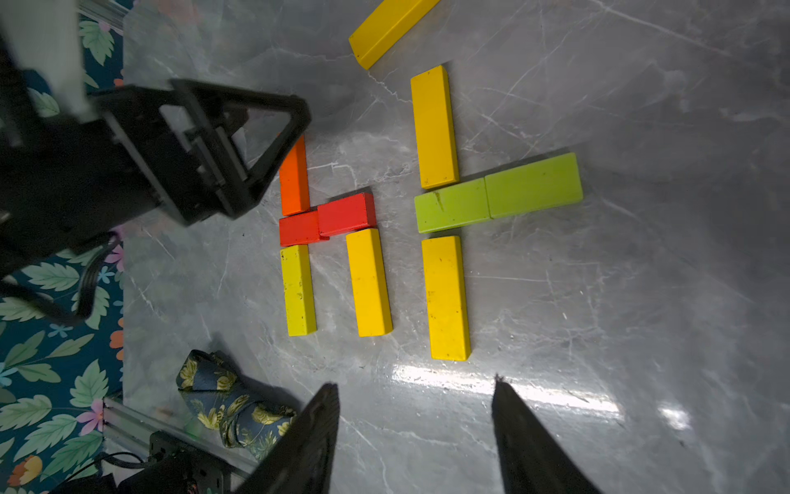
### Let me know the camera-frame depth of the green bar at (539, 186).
190 millimeters

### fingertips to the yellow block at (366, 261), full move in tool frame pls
38 millimeters to the left; 41 millimeters down; 156 millimeters forward

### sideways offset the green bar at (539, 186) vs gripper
89 millimeters to the right

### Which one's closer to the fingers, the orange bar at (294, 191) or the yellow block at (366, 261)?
The yellow block

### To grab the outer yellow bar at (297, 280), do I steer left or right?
Left

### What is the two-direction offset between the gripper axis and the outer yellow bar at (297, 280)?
118 millimeters to the left; 79 millimeters down

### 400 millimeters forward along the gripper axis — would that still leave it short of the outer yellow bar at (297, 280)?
No

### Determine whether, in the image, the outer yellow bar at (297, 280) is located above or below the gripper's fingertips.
Above

